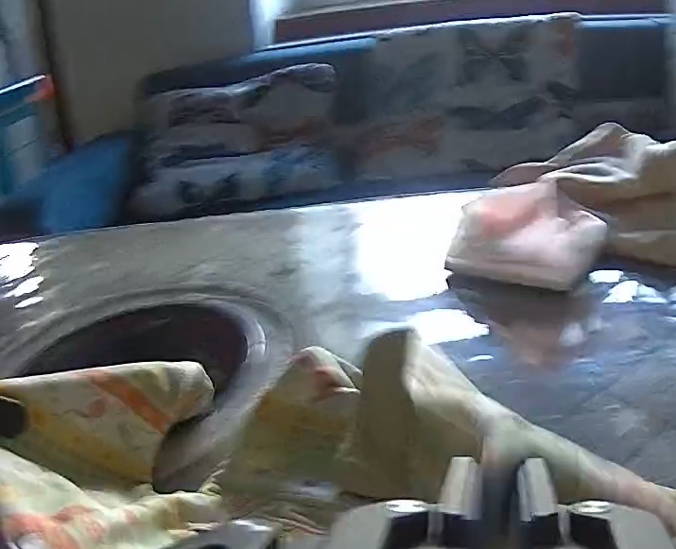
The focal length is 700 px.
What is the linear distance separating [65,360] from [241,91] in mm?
1596

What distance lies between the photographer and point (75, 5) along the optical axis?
89.35 inches

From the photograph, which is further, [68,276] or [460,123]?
[460,123]

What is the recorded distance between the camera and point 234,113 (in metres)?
2.076

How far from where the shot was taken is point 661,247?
551mm

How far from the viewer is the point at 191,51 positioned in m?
2.274

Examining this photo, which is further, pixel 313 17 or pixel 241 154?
pixel 313 17

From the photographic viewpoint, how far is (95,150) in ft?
6.760

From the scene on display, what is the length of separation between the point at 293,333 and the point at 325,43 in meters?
1.785

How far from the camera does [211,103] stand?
6.863ft

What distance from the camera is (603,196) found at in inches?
24.59

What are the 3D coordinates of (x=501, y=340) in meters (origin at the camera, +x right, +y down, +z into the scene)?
(0.117, 0.048, 0.494)

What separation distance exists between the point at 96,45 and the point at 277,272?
2.005 meters

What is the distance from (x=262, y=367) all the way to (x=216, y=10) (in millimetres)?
1967

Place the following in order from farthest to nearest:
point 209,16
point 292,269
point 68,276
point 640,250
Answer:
point 209,16
point 68,276
point 292,269
point 640,250

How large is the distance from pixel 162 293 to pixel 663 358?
47.1 cm

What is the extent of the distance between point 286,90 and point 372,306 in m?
1.597

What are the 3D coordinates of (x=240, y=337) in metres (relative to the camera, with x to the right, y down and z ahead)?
(-0.082, 0.051, 0.579)

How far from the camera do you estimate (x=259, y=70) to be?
84.70 inches

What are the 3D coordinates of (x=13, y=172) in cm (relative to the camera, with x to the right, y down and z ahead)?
(-181.8, -56.0, 356.4)

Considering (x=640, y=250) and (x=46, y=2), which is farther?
(x=46, y=2)

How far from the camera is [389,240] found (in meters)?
0.702

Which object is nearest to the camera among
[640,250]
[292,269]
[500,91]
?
[640,250]
